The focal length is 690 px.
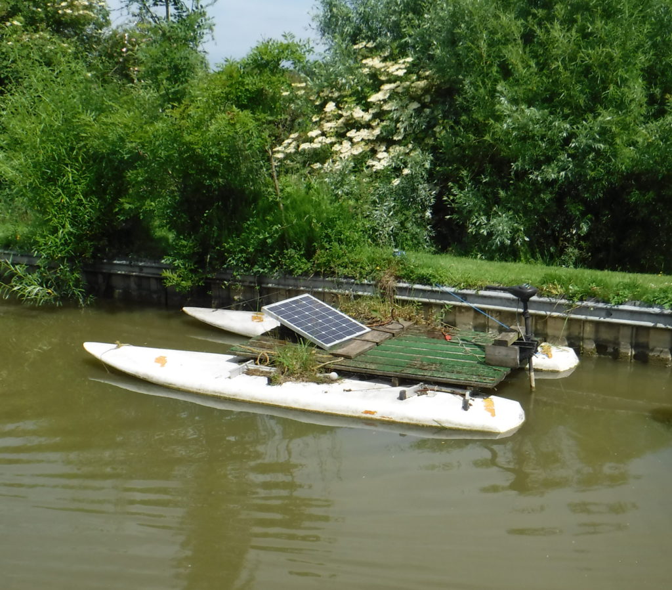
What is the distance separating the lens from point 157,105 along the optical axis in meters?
11.2

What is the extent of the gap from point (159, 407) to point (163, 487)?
1.92 meters

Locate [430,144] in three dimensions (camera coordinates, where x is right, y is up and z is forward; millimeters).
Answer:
(1691, 2691, 12227)

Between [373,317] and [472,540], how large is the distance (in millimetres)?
4750

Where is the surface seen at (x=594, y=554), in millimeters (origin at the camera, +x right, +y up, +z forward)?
(1641, -1644, 4348)

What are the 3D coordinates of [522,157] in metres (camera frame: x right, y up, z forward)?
(2.86, 2.11, 10.53)

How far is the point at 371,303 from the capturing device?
9312 millimetres

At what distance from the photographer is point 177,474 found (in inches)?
216

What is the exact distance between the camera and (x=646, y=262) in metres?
10.5

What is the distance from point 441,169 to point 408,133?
1193 millimetres

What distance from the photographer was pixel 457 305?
903cm

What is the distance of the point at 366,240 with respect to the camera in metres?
10.9

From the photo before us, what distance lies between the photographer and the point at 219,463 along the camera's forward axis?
571 centimetres

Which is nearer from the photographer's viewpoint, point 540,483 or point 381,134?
point 540,483

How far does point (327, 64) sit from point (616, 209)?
267 inches

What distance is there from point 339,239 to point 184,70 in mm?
4206

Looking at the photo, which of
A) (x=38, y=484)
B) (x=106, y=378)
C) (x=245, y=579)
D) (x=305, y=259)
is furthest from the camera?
(x=305, y=259)

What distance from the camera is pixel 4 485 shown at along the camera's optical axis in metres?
5.23

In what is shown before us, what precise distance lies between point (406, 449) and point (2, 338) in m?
6.71

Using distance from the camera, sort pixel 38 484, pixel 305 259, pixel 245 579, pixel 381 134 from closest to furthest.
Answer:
pixel 245 579, pixel 38 484, pixel 305 259, pixel 381 134

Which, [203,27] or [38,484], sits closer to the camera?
[38,484]

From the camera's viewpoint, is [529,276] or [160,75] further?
[160,75]

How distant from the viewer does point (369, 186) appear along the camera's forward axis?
11.9 metres
